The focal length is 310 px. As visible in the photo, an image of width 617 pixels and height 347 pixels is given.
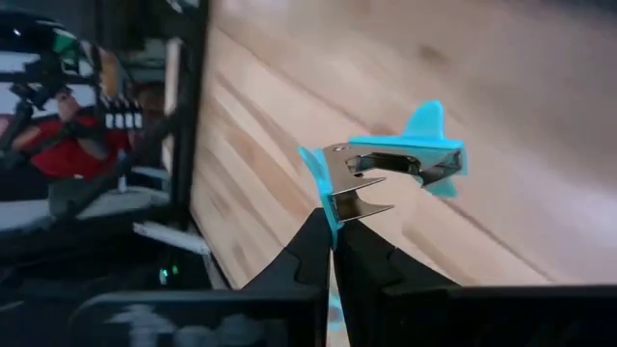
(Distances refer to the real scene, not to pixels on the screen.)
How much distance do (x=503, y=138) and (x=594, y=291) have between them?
0.170 metres

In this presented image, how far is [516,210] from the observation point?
18.2 cm

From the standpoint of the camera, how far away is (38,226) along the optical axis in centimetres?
49.7

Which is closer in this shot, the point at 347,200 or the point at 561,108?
the point at 347,200

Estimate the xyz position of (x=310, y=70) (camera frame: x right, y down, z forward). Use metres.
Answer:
(0.004, -0.101, 0.305)

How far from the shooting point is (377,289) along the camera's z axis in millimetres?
64

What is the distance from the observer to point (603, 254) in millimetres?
154

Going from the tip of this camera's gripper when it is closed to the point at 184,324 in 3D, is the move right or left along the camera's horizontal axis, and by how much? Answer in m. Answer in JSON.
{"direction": "left", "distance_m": 0.025}

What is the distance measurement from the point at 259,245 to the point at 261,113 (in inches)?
7.14

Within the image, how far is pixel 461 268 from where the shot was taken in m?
0.213

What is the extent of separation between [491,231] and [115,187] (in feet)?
1.841

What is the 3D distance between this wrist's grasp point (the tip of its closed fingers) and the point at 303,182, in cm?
23.2

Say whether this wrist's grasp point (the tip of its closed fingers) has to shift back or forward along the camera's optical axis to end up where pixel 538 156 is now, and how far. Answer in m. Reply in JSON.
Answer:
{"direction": "forward", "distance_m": 0.060}

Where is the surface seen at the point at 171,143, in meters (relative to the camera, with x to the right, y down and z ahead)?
(-0.266, -0.061, 0.614)

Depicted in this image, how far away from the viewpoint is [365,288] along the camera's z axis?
0.073 meters

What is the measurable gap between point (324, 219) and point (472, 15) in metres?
0.167

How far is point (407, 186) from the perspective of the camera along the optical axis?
0.238 metres

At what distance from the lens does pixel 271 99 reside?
0.366 metres

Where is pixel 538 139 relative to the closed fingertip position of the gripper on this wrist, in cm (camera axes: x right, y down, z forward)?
(11.5, -3.7, 5.9)

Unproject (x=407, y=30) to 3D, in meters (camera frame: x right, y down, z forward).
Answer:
(0.071, -0.101, 0.220)

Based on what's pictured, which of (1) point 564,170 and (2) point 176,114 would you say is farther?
(2) point 176,114

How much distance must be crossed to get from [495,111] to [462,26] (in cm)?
5.6

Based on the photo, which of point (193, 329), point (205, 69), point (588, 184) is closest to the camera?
point (193, 329)

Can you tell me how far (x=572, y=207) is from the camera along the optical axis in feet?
0.529

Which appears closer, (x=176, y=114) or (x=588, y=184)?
(x=588, y=184)

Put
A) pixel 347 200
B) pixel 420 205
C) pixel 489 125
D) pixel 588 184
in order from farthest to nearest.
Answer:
1. pixel 420 205
2. pixel 489 125
3. pixel 588 184
4. pixel 347 200

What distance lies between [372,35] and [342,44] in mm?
33
